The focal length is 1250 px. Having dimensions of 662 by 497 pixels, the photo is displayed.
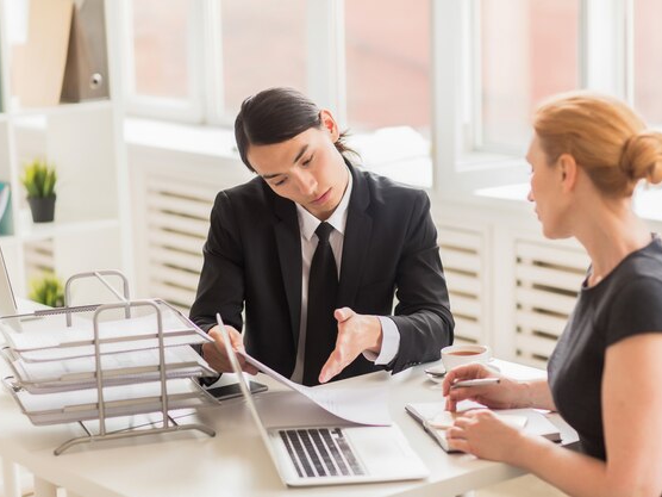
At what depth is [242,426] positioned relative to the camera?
6.70 feet

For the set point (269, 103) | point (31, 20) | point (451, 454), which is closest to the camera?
point (451, 454)

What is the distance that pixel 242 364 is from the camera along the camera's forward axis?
2204 mm

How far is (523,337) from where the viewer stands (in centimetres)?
374

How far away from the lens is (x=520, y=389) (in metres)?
2.06

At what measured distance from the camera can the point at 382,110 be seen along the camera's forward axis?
4.59 m

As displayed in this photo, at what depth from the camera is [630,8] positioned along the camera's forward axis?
3.74 m

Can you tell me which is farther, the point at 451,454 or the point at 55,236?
the point at 55,236

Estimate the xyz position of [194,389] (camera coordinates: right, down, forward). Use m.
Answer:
(-0.22, 0.23, 2.05)

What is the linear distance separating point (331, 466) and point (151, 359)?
357 mm

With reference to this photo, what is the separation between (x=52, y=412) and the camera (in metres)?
1.94

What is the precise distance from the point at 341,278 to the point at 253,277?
18 centimetres

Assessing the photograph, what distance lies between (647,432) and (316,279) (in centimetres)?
95

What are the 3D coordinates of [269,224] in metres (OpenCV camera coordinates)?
(-0.12, -0.05, 2.53)

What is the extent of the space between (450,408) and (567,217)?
1.35ft

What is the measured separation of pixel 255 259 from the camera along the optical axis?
2522 mm

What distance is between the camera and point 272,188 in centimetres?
251

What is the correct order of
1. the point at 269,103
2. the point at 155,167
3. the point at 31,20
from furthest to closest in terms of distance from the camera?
1. the point at 155,167
2. the point at 31,20
3. the point at 269,103

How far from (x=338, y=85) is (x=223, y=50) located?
786mm

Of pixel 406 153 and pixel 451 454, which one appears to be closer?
pixel 451 454

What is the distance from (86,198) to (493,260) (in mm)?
1403

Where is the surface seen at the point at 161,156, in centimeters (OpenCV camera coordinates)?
(-67, -36, 494)

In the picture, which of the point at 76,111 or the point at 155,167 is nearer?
the point at 76,111
